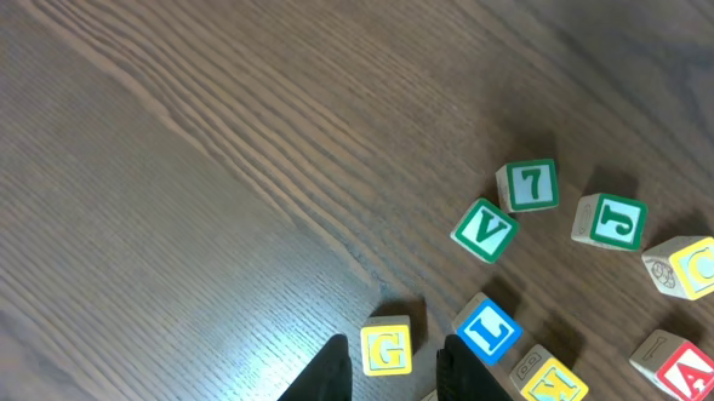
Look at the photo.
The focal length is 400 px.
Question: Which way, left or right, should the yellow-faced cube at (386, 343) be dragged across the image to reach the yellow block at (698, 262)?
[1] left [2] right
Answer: 2

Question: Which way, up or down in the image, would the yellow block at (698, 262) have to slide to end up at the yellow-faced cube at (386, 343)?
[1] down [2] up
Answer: 1

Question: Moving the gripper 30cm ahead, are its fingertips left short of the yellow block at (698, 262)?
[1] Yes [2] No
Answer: 2

